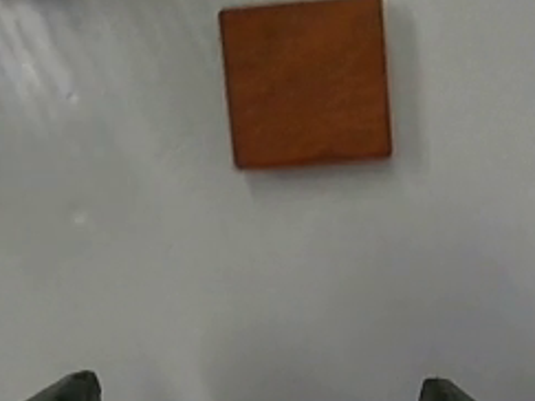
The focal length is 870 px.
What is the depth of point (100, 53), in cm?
17.4
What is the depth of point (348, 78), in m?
0.157
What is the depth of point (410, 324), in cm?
18.1
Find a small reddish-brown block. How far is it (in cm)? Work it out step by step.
Position in the image: (304, 62)
Edges: (226, 91), (386, 75)
Span in pixels = √((386 - 226)² + (91 - 75)²) = 161 px
Actual span ≈ 2.9 cm
Distance = focal length × actual span / span in pixels = 870 × 2.9 / 161 = 15.7 cm
